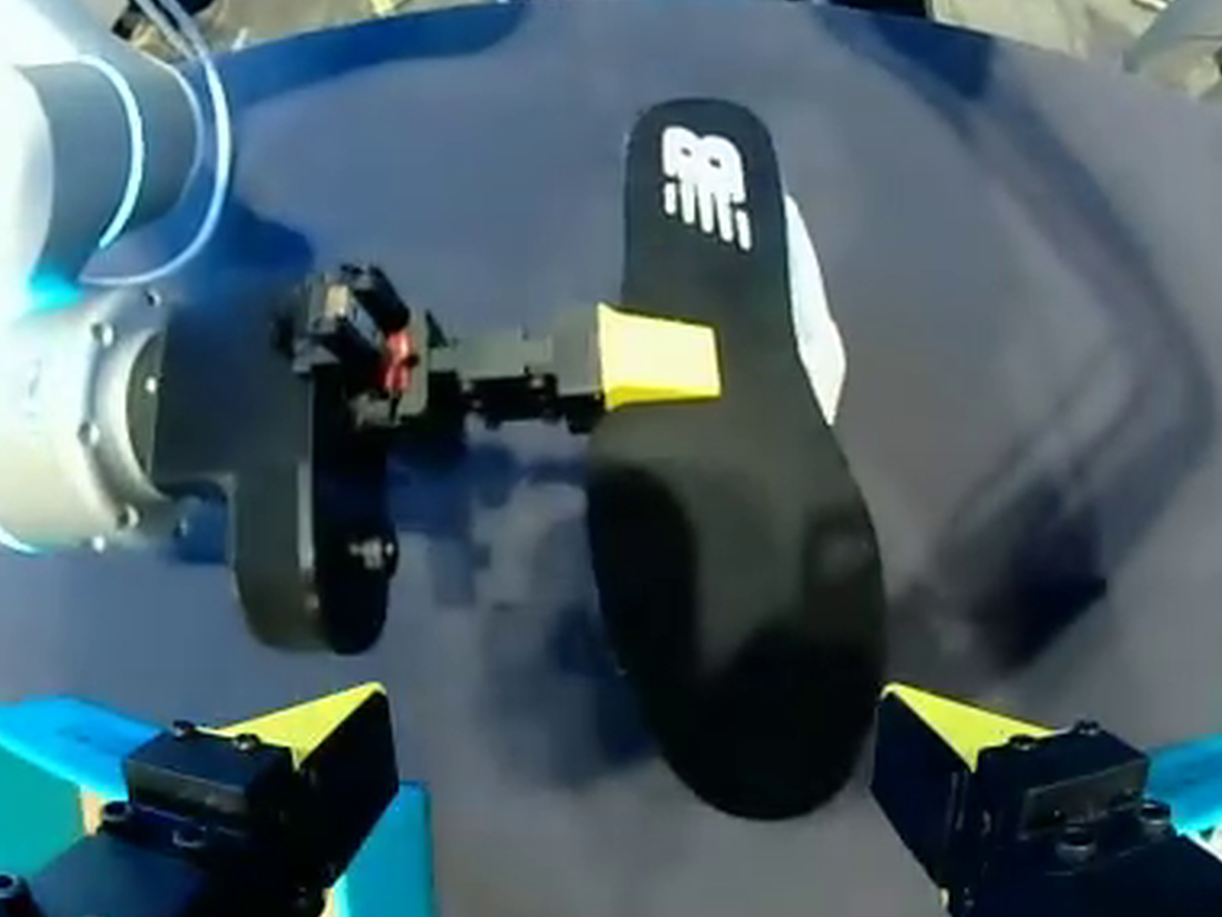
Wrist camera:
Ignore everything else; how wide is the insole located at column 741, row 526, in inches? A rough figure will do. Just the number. 3
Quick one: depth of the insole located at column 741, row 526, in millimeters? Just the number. 200
